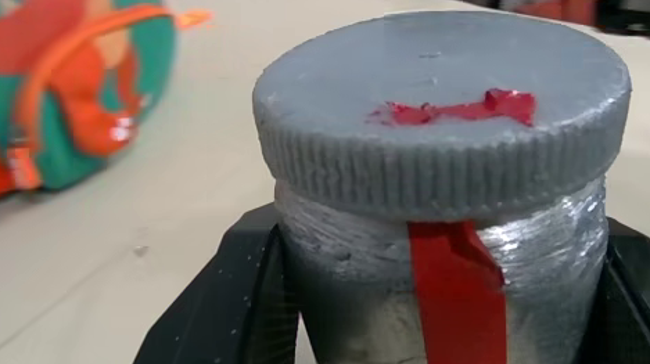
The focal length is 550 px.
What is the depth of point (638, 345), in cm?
6.1
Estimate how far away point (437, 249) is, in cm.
5.9
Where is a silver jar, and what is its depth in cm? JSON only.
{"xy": [358, 176], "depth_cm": 5.8}
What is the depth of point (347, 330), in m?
0.07
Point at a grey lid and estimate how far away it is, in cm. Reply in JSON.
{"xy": [446, 169], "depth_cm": 5.6}
